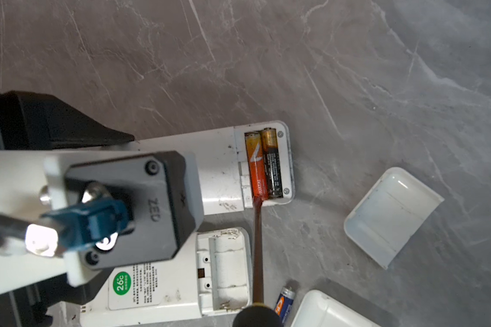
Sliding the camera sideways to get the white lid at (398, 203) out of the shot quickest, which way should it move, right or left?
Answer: Left.
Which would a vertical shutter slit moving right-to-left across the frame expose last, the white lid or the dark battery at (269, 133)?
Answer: The dark battery.
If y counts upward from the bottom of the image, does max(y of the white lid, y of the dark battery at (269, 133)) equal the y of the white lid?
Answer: No.
